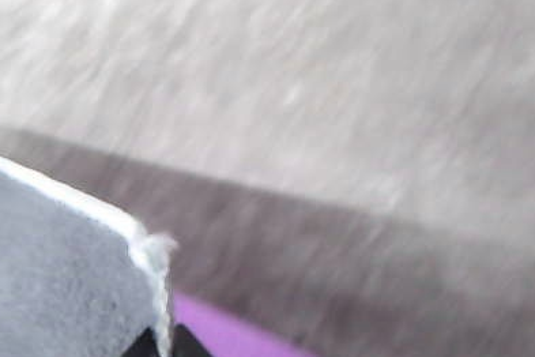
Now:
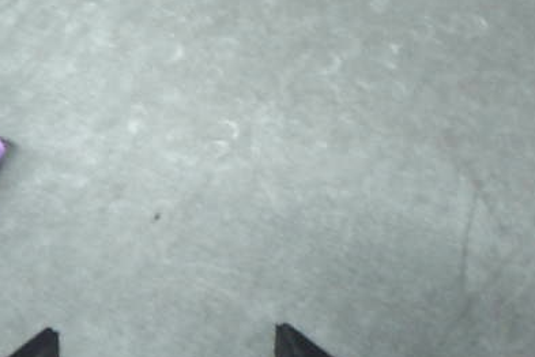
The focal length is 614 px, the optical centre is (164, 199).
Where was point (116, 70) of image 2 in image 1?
[217, 135]
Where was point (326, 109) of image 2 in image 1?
[530, 141]
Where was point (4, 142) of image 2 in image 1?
hidden
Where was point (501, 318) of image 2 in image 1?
out of view
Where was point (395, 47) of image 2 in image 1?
out of view
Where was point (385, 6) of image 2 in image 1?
out of view
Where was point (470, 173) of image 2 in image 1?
out of view
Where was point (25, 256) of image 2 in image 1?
out of view
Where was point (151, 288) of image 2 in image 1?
out of view
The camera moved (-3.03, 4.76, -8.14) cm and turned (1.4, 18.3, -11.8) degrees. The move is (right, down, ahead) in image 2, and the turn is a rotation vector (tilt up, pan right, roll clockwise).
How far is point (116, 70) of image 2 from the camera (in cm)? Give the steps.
Same point in image 1: (217, 135)
Lens distortion: small
Without the rotation = (217, 135) rotated by (-1.4, -18.3, 11.8) degrees = (30, 141)
Shift in x = 30 - 116 = -86 px
Pixels from centre = 30 - 164 = -134 px
Depth = (focal length * move right - pixels from centre * move ahead) / shift = (614 * (-3.03) - (-134) * (-8.14)) / (-86) = (-1860.42 - 1090.76) / (-86) = -2951.18 / (-86) = 34.3 cm
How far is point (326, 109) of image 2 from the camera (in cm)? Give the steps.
Same point in image 1: (530, 141)
Lens distortion: small
Without the rotation = (530, 141) rotated by (-1.4, -18.3, 11.8) degrees = (303, 210)
Shift in y = 210 - 109 = 101 px
Pixels from centre = 210 - 199 = 11 px
Depth = (focal length * move down - pixels from centre * move ahead) / shift = (614 * 4.76 - 11 * (-8.14)) / 101 = (2922.64 - (-89.54)) / 101 = 3012.18 / 101 = 29.8 cm
